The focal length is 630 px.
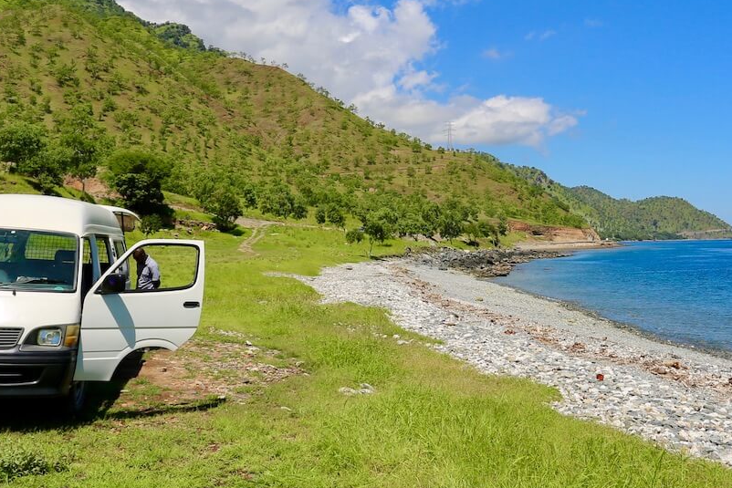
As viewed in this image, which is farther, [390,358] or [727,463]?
[390,358]

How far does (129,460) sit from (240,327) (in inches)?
484

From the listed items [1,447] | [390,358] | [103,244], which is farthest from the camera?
[390,358]

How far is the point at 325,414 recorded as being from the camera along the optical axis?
12.3 m

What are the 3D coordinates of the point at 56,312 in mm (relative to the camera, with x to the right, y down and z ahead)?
(-4556, 958, 10549)

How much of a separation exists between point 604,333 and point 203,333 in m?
24.5

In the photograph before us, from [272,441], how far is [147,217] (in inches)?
2706

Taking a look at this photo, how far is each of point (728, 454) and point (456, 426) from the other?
5.40 m

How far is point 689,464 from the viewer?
10.2 m

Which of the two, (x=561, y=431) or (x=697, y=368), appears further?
(x=697, y=368)

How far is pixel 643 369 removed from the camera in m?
22.3

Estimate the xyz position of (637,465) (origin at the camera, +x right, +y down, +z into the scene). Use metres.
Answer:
(4.21, 3.37, 9.61)

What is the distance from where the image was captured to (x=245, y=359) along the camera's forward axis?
17304 mm

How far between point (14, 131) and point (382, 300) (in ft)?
215

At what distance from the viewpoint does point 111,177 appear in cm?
8379

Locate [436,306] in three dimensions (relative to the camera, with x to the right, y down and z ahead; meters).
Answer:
(4.56, 3.70, 38.65)

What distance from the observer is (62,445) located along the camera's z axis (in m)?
10.3

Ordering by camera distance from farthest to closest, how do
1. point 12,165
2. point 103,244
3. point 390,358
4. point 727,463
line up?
1. point 12,165
2. point 390,358
3. point 103,244
4. point 727,463

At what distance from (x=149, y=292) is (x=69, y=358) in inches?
70.0

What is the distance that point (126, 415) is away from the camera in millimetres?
12217

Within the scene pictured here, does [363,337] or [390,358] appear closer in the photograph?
[390,358]

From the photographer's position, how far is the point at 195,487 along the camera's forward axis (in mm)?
8853

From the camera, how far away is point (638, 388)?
17.7 meters
